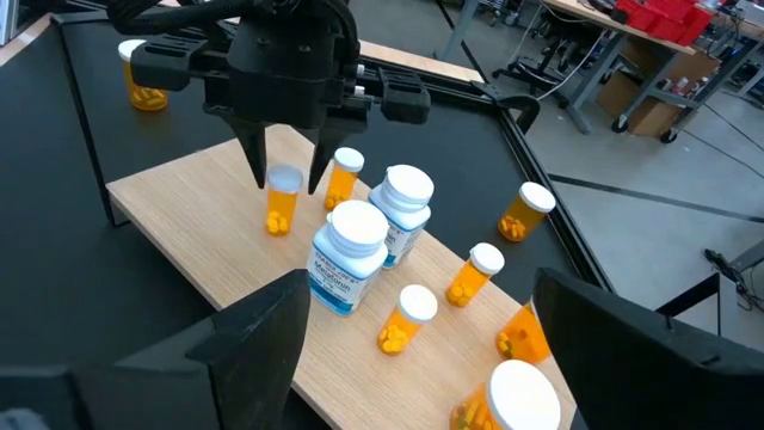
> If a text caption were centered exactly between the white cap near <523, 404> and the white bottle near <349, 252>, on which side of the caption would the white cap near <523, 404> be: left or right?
right
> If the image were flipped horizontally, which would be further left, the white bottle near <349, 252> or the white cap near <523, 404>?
the white cap
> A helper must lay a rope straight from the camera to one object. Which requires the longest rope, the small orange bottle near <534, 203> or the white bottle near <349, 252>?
the small orange bottle
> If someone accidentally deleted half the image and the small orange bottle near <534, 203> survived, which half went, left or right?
left
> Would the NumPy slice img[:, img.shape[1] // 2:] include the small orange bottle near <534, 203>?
yes
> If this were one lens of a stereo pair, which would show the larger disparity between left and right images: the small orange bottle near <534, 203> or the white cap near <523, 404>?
the white cap
